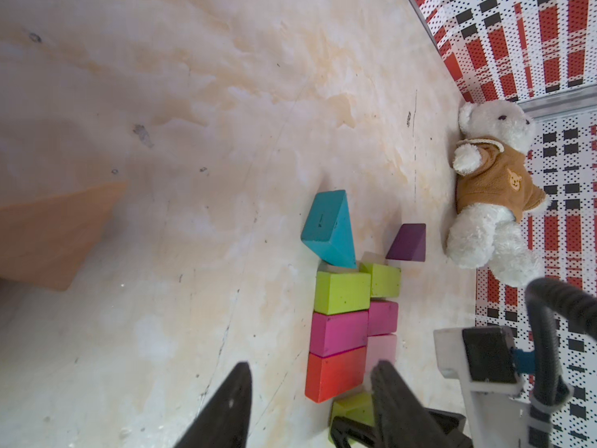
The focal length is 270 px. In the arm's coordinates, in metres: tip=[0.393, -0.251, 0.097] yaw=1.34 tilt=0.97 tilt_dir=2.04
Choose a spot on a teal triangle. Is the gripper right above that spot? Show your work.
Teal triangle: at (329, 230)
Going straight down, the gripper lands at: (198, 331)
Offset right in the picture ≈ 0.078 m
Offset up in the picture ≈ 0.054 m
Picture right, in the arm's axes = (cos(yaw), sin(yaw)) = (cos(1.34), sin(1.34)) = (0.229, 0.973)
Picture up, in the arm's axes = (-sin(yaw), cos(yaw)) = (-0.973, 0.229)
Move = offset right × picture right + offset up × picture up = 0.078 × (0.229, 0.973) + 0.054 × (-0.973, 0.229) = (-0.035, 0.088) m
New position = tip + move = (0.393, -0.251) + (-0.035, 0.088) = (0.358, -0.163) m
Length of the move = √((-0.035)² + 0.088²) = 0.095 m
Lined up (within 0.02 m)? 0.095 ≥ 0.02, so no
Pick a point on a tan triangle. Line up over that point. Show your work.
Tan triangle: at (27, 234)
Going straight down, the gripper lands at: (198, 331)
Offset right in the picture ≈ -0.070 m
Offset up in the picture ≈ 0.046 m
Picture right, in the arm's axes = (cos(yaw), sin(yaw)) = (cos(1.34), sin(1.34)) = (0.229, 0.973)
Picture up, in the arm's axes = (-sin(yaw), cos(yaw)) = (-0.973, 0.229)
Move = offset right × picture right + offset up × picture up = -0.070 × (0.229, 0.973) + 0.046 × (-0.973, 0.229) = (-0.061, -0.058) m
New position = tip + move = (0.393, -0.251) + (-0.061, -0.058) = (0.332, -0.309) m
Length of the move = √((-0.061)² + (-0.058)²) = 0.084 m
Already lined up (within 0.02 m)? 0.084 ≥ 0.02, so no
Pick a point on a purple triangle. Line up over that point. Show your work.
Purple triangle: at (407, 244)
Going straight down, the gripper lands at: (198, 331)
Offset right in the picture ≈ 0.225 m
Offset up in the picture ≈ 0.048 m
Picture right, in the arm's axes = (cos(yaw), sin(yaw)) = (cos(1.34), sin(1.34)) = (0.229, 0.973)
Picture up, in the arm's axes = (-sin(yaw), cos(yaw)) = (-0.973, 0.229)
Move = offset right × picture right + offset up × picture up = 0.225 × (0.229, 0.973) + 0.048 × (-0.973, 0.229) = (0.005, 0.230) m
New position = tip + move = (0.393, -0.251) + (0.005, 0.230) = (0.398, -0.021) m
Length of the move = √(0.005² + 0.230²) = 0.230 m
Already lined up (within 0.02 m)? 0.230 ≥ 0.02, so no
